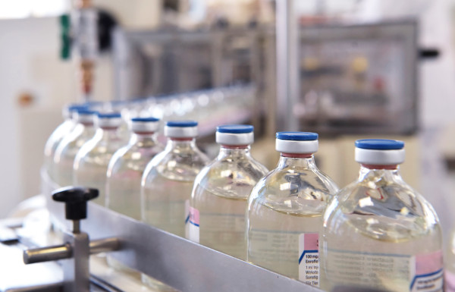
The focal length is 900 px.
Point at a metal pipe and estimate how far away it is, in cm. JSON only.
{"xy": [47, 254], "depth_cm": 50.2}
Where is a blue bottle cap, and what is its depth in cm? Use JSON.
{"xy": [379, 144], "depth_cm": 39.8}
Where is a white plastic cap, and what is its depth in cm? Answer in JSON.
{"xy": [379, 152], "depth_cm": 39.8}
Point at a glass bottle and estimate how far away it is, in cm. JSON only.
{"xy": [131, 174], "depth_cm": 54.3}
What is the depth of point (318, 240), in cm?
42.4
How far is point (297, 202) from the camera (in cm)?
43.4
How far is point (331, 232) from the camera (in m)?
0.410
